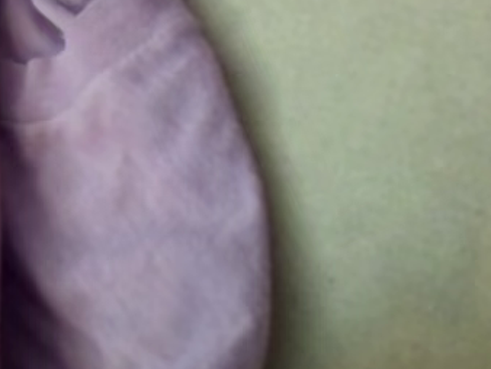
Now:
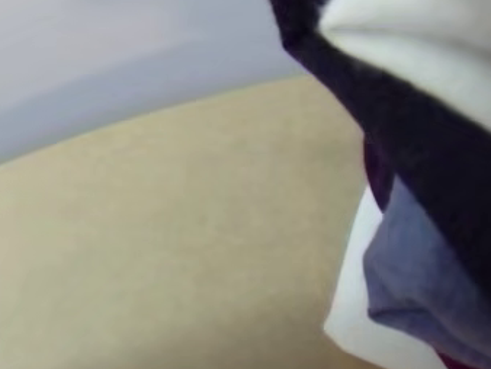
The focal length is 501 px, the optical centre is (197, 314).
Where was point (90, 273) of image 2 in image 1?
out of view
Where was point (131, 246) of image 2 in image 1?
out of view
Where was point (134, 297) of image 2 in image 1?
out of view
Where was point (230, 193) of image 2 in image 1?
out of view
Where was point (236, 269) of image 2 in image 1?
out of view
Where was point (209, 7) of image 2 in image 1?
out of view
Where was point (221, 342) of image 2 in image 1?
out of view
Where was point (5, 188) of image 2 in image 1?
out of view
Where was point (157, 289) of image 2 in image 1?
out of view
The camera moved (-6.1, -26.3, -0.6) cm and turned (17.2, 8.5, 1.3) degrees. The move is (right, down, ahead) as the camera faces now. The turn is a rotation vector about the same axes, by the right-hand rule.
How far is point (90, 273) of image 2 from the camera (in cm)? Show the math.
In image 1: out of view, so can't triangulate
Estimated depth ≈ 20.0 cm
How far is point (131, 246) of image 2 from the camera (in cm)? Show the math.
In image 1: out of view, so can't triangulate
Estimated depth ≈ 19.7 cm
